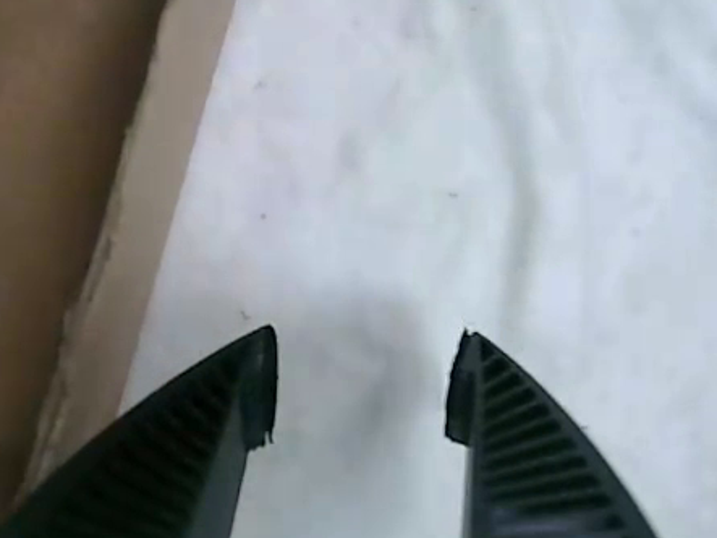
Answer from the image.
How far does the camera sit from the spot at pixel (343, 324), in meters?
Estimated at 0.143 meters.
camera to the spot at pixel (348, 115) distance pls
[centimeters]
Roughly 14.6 centimeters from the viewpoint.
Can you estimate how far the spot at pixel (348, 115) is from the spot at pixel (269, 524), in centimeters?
Estimated: 8.1 centimeters.
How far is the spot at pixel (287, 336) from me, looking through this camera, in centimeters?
14.2 centimeters.
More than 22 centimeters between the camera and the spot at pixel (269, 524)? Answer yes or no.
no
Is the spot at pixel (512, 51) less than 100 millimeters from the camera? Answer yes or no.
no
